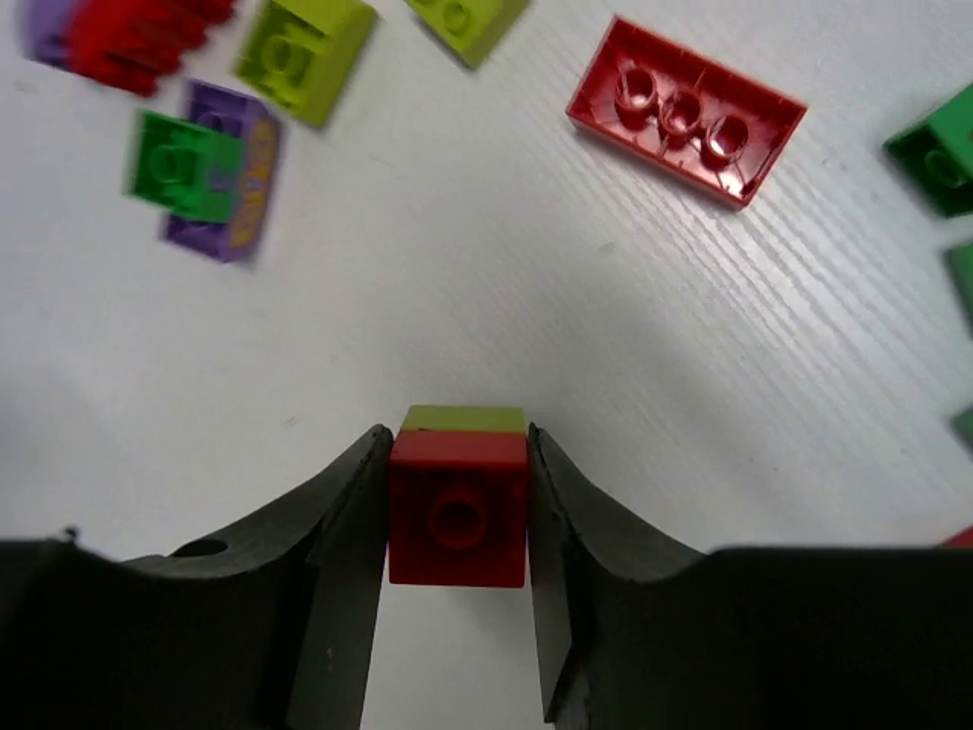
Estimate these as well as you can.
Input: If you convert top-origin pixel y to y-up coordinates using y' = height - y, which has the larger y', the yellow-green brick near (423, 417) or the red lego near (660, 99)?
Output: the red lego
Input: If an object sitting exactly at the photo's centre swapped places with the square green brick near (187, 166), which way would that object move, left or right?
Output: left
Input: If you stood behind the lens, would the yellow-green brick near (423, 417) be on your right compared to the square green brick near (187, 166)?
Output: yes
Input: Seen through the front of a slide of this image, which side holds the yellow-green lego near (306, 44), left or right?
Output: left
